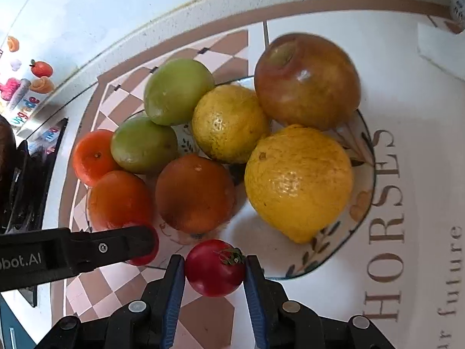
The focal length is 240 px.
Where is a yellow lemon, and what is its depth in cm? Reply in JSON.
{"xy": [298, 175], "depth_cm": 10.4}
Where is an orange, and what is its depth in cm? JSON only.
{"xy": [194, 188], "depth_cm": 14.2}
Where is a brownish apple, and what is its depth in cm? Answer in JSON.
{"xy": [306, 79], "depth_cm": 10.1}
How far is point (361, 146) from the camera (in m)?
0.126
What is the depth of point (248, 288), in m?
0.101
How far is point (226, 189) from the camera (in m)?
0.151
